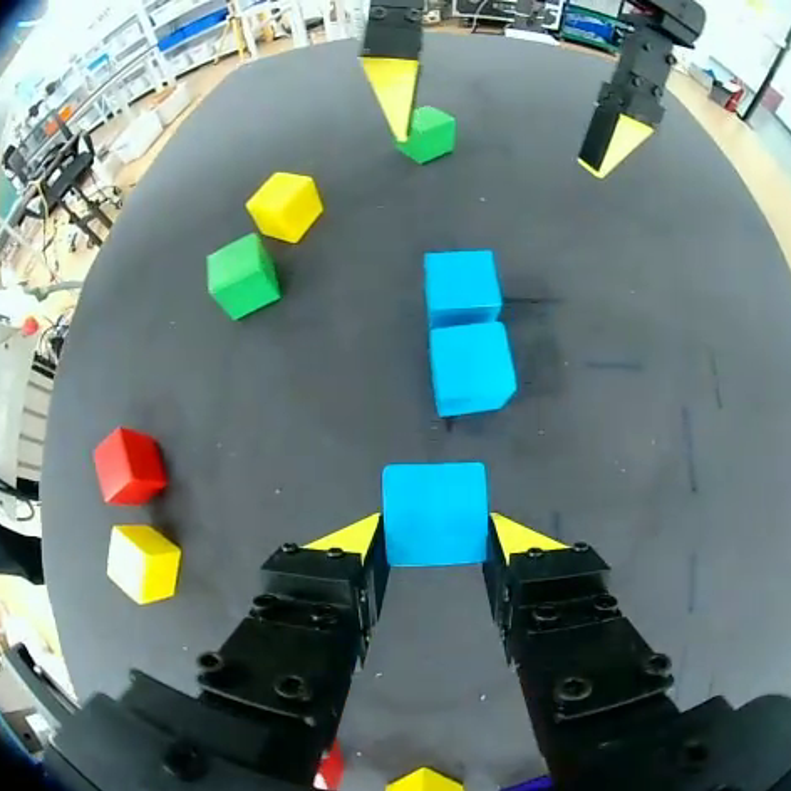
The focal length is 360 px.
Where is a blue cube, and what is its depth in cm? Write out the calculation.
Location: (434, 503)
Opposite edges: (382, 514), (488, 514)
Span in the image = 488 - 382 = 106 px
True span: about 2.9 cm
Depth = focal length * true span / span in the image = 360 * 2.9 / 106 = 9.8 cm
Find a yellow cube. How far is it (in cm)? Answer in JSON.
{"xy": [287, 205], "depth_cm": 16.4}
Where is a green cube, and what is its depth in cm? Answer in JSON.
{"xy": [242, 277], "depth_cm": 14.8}
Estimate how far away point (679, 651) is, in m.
0.122
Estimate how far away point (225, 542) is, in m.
0.137
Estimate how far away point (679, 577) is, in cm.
13.6
